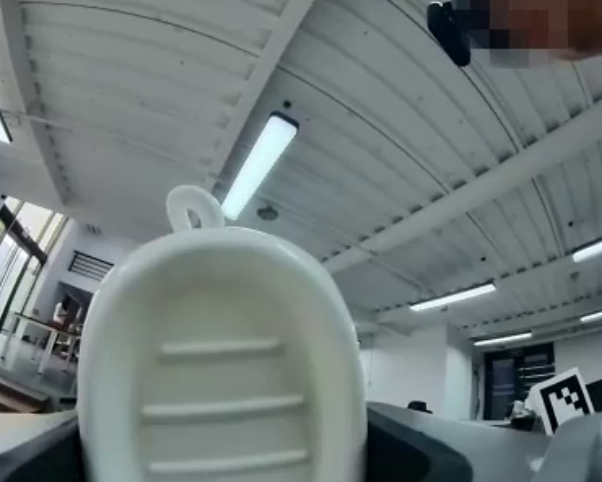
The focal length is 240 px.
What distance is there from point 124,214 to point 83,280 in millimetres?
3114

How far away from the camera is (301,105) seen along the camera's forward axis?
168.9 centimetres

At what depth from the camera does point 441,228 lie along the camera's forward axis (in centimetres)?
259.3

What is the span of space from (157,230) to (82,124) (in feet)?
5.541

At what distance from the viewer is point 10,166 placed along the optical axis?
1.756 metres

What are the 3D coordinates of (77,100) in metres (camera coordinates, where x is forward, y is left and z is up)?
(1.404, 1.731, 1.324)

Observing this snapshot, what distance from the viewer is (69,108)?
1441mm

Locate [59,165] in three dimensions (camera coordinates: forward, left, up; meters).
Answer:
(1.934, 2.667, 1.055)

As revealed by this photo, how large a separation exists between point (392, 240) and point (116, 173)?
3.010m

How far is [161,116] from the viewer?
1.683 m

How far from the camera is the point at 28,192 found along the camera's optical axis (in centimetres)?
199.6

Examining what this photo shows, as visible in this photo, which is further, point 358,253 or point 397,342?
point 397,342

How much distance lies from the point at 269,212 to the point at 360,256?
129.1cm

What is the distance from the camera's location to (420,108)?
1.634 m

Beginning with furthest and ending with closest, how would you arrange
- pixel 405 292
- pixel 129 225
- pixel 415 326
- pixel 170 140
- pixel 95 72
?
pixel 415 326 → pixel 405 292 → pixel 129 225 → pixel 170 140 → pixel 95 72

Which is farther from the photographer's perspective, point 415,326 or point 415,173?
point 415,326

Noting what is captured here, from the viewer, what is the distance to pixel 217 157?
183.7cm

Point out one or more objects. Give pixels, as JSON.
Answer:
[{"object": "soap dish", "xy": [228, 414]}]
